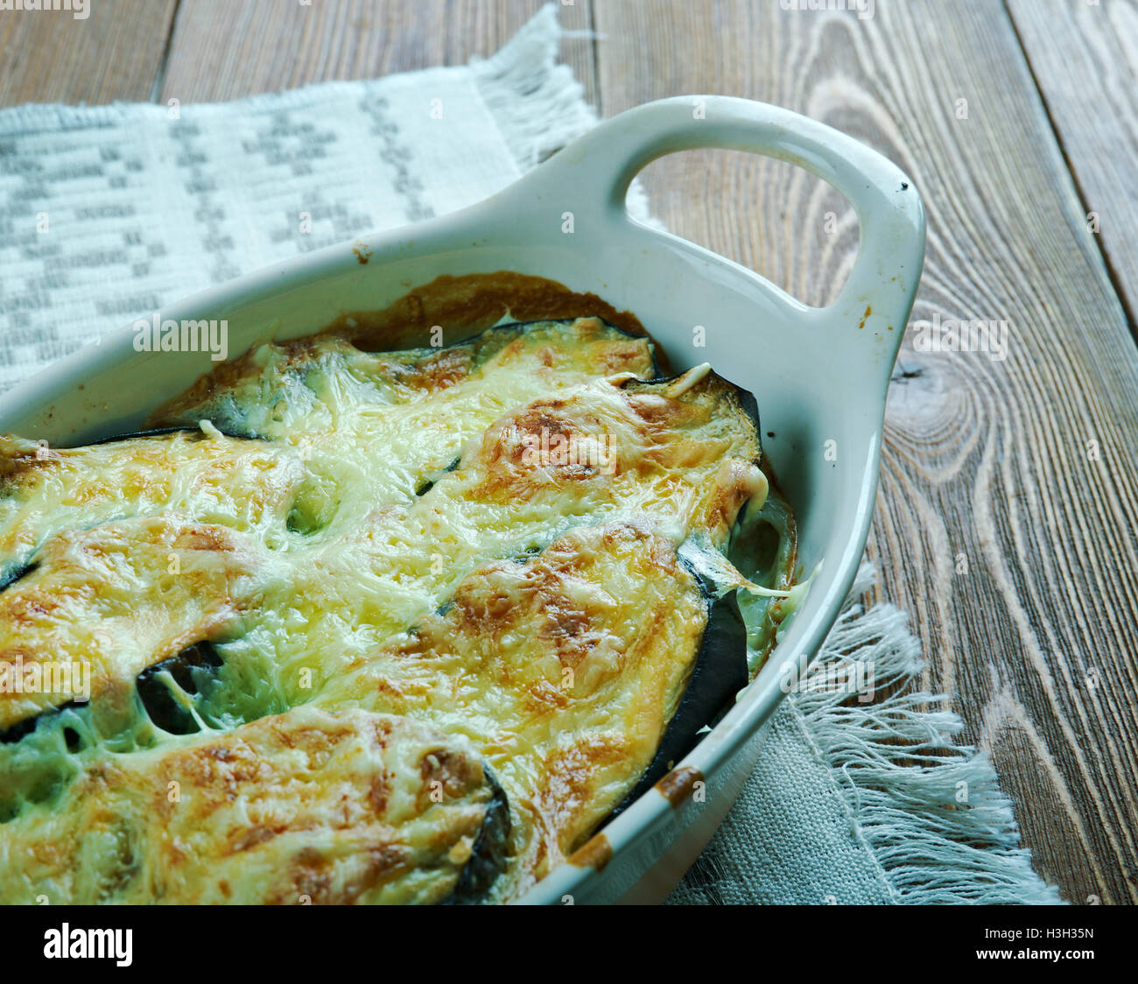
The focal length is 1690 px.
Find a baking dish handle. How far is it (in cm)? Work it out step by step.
Pixel: (789, 144)
Edges: (601, 123), (922, 259)
Size in the image = √((922 - 601)² + (259 - 123)²) = 349 px
Physical size ≈ 8.5 cm
Depth = focal length × physical size / size in the image = 1690 × 8.5 / 349 = 41.2 cm
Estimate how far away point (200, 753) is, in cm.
33.1
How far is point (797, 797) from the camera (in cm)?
40.2
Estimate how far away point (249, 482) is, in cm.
38.0
